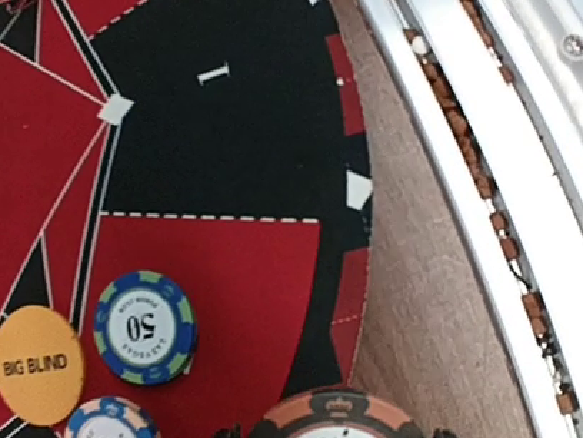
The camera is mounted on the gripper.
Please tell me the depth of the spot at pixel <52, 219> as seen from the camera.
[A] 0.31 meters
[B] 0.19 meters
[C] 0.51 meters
B
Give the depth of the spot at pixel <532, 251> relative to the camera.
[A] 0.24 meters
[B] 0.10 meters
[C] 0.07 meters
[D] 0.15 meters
D
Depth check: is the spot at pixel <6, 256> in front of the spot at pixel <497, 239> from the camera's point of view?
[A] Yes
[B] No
B
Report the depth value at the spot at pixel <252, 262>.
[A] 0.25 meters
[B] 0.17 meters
B
